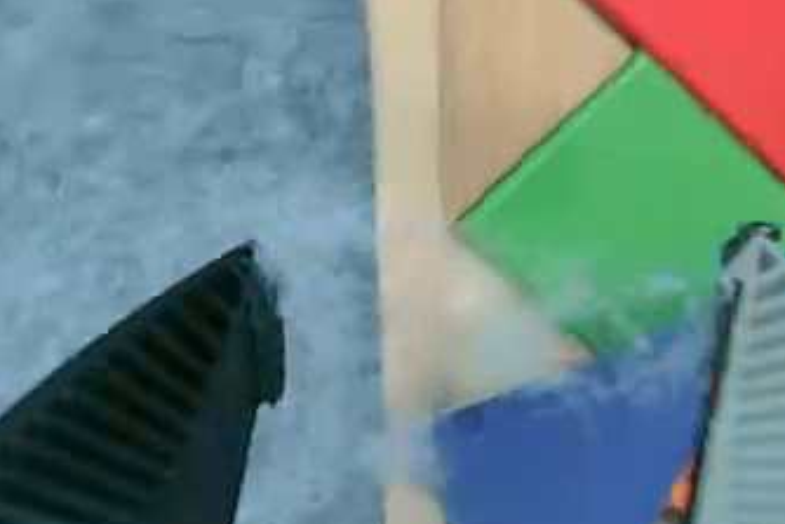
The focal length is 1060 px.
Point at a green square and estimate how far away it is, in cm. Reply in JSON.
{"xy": [612, 219], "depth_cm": 14.2}
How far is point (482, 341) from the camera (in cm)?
15.2
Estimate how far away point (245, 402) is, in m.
0.120
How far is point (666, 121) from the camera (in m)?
0.138
